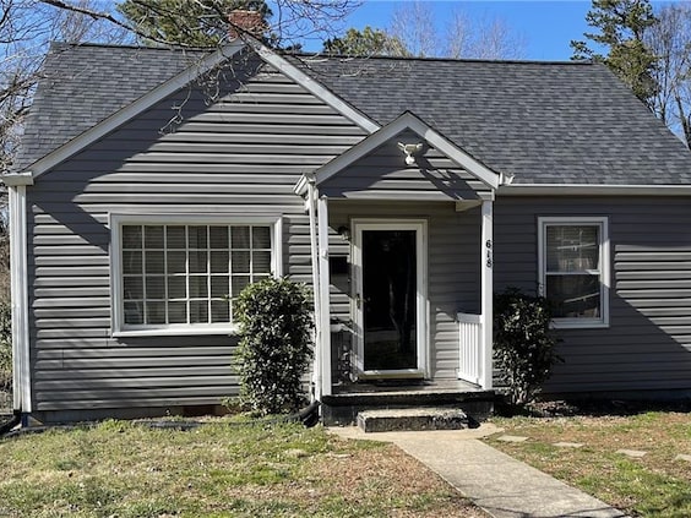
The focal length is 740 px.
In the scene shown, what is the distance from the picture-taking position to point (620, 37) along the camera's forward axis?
28019 millimetres

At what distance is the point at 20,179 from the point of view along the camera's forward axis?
9.08 meters

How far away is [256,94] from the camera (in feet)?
32.5

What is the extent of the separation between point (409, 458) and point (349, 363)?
296 cm

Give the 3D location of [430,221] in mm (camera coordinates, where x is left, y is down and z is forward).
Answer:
(-1154, -515, 10076)

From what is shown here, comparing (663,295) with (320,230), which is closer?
(320,230)

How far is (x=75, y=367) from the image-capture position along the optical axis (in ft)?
30.9

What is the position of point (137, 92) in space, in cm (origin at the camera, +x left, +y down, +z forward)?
(293, -235, 1056)

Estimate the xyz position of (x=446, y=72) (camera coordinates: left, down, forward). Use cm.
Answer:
(-169, -311, 1241)

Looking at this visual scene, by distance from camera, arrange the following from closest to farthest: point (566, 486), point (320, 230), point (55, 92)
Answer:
1. point (566, 486)
2. point (320, 230)
3. point (55, 92)

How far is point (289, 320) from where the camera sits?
9.01 m

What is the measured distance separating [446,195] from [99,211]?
4.34 m

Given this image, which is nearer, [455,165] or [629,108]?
[455,165]

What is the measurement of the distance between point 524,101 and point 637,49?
57.9ft

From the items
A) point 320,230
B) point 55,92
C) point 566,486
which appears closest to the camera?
point 566,486

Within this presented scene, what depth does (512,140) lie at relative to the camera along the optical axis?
10976 mm

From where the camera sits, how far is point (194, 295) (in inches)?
387

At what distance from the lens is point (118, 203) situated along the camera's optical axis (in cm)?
949

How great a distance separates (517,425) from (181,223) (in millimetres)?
4917

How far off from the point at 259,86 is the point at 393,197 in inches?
101

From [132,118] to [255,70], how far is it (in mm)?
1719

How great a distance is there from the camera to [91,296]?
9.44 meters
